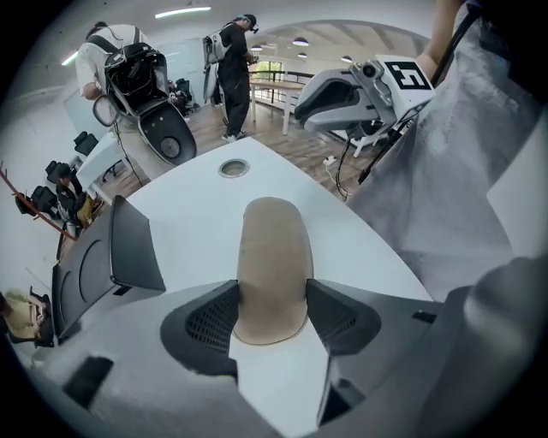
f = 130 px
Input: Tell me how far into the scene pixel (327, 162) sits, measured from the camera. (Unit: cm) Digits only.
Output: 150.0
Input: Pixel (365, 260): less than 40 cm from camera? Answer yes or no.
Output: Yes.
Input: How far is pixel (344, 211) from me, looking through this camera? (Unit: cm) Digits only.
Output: 20.8
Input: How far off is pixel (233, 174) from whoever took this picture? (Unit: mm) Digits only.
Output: 243
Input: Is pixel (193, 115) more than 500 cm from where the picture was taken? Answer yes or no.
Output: No.
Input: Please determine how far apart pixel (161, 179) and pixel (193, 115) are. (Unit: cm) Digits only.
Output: 429.4
